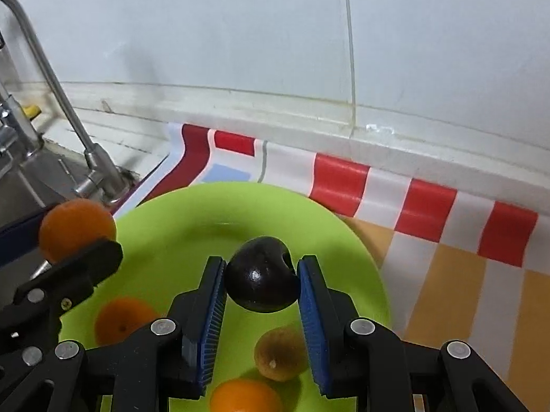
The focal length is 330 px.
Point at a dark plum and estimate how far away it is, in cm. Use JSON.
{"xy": [263, 281], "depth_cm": 10.3}
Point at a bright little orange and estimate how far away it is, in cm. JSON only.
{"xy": [245, 408], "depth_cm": 12.0}
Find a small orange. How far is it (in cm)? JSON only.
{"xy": [123, 320], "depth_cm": 15.5}
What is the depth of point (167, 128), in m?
0.33
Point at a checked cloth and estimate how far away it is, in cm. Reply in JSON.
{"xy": [516, 290], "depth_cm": 15.3}
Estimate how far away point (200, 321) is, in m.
0.08
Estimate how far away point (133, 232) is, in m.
0.23
